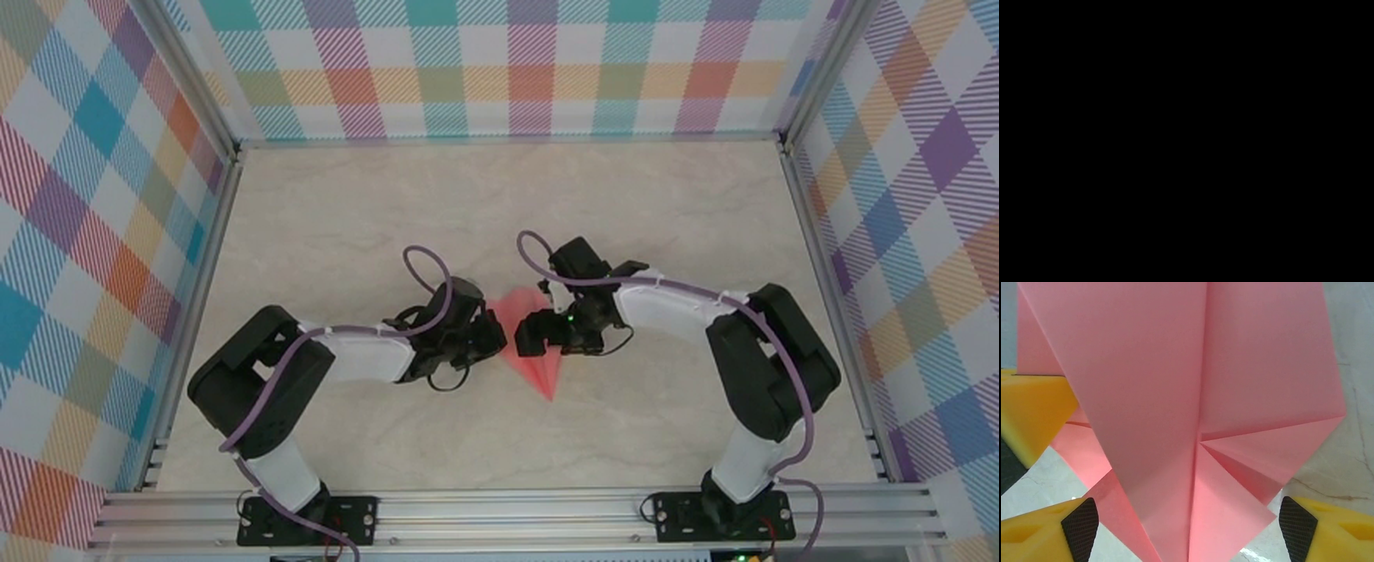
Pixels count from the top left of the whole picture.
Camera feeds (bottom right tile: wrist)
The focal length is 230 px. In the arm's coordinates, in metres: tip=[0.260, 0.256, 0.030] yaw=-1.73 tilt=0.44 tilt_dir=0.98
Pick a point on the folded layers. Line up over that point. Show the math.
Folded layers: pixel (1176, 387)
Spot straight below the gripper: (1200, 491)
Gap right in the image ≈ -0.007 m
Gap up in the image ≈ 0.049 m
Image right, in the arm's axes = (cos(yaw), sin(yaw)) = (cos(-1.73), sin(-1.73)) = (-0.159, -0.987)
Image up, in the arm's axes = (-sin(yaw), cos(yaw)) = (0.987, -0.159)
Move = gap right * image right + gap up * image up = -0.007 * (-0.159, -0.987) + 0.049 * (0.987, -0.159) = (0.049, -0.001) m
Target = tip + move = (0.260, 0.256) + (0.049, -0.001) = (0.309, 0.255) m
Length of the move = sqrt(0.049^2 + (-0.001)^2) = 0.049 m
Lined up before the move (within 0.02 m)? 0.049 >= 0.02, so no
